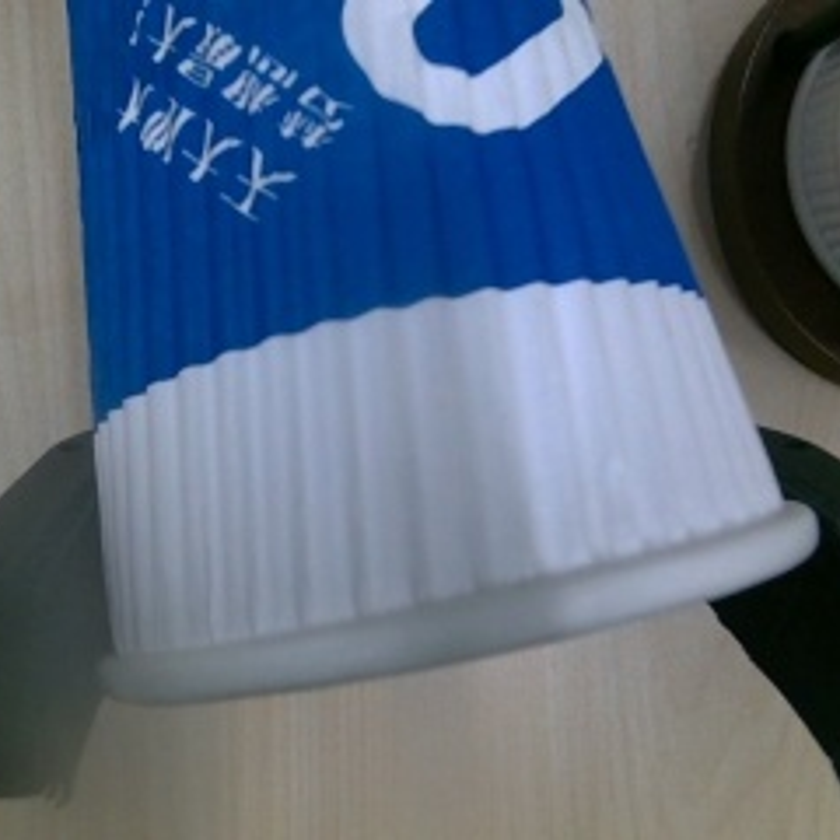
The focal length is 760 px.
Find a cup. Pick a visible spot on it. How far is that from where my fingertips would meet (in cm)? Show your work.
Where the fingertips would meet: pixel (412, 463), depth ≈ 11.2 cm
Cup: pixel (400, 316), depth ≈ 5.0 cm
Forward = object depth - fingertip depth = 5.0 - 11.2 = -6.2 cm
Right of the fingertips ≈ -0.6 cm
Down from the fingertips ≈ -1.3 cm
Total distance = √(forward² + right² + down²) = √((-6.2)² + (-0.6)² + (-1.3)²) = 6.4 cm
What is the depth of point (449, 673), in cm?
17.6
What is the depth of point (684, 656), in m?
0.18
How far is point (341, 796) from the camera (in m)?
0.18
